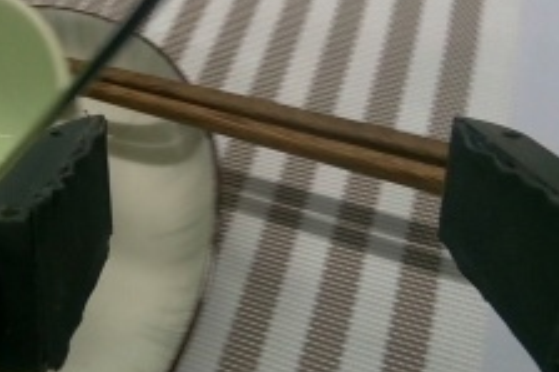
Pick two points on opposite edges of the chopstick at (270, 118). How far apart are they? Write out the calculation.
Physical span ~ 1.3 cm
Endpoints: (264, 144), (275, 103)
Span in the image = sqrt((275 - 264)**2 + (144 - 103)**2) = 42 px
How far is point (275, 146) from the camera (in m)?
0.16
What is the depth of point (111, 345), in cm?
16.2
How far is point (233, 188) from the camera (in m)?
0.19
